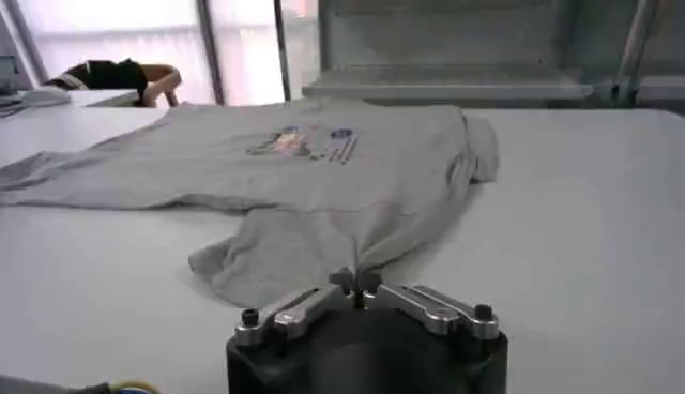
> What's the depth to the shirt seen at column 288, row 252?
0.272 m
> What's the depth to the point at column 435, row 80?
1.189 m
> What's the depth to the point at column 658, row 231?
0.281 m
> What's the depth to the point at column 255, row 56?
1.815 m
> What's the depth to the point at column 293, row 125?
0.588 m
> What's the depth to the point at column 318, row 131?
0.556 m
